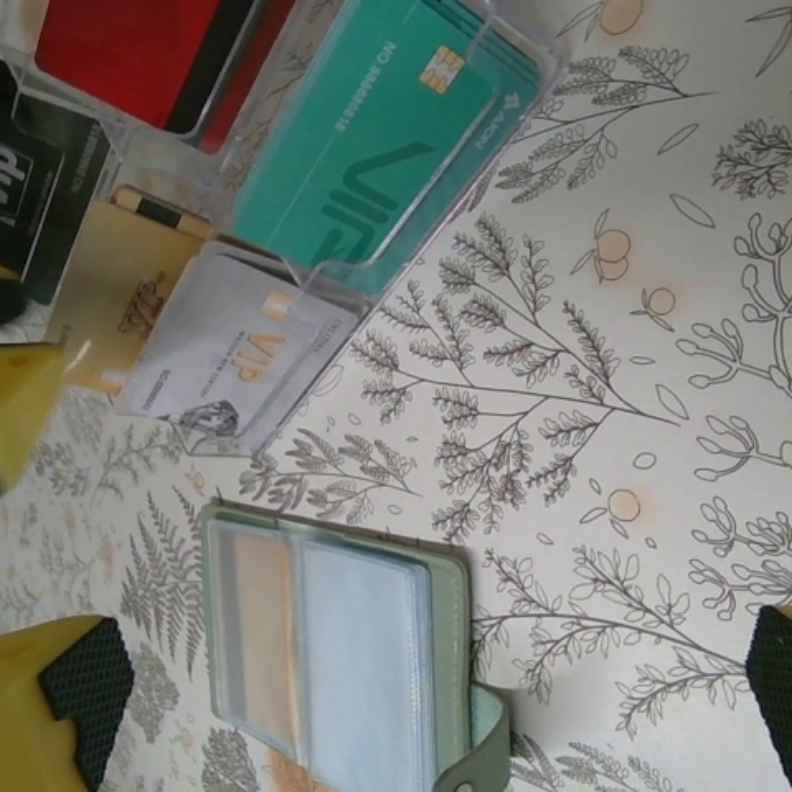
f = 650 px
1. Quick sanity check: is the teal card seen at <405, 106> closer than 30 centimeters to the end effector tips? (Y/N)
Y
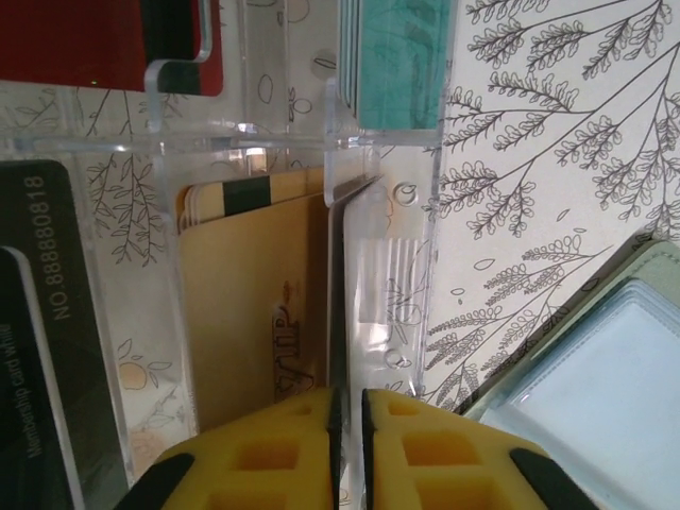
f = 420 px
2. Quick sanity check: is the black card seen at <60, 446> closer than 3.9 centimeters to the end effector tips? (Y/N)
N
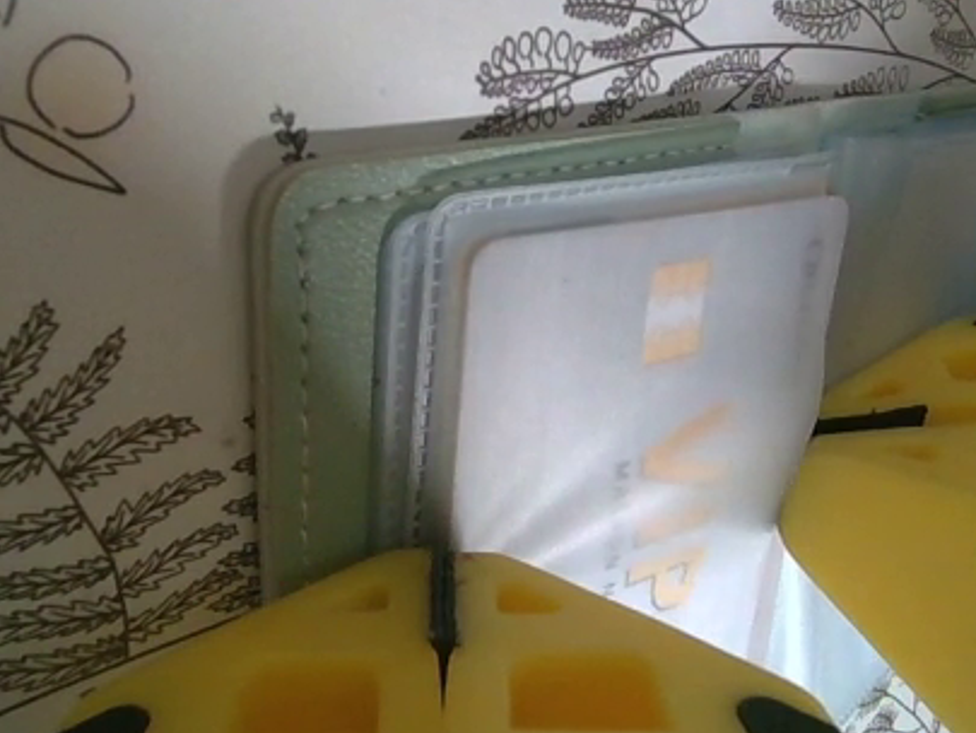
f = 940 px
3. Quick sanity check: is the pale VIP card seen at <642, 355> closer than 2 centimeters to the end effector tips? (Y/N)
N
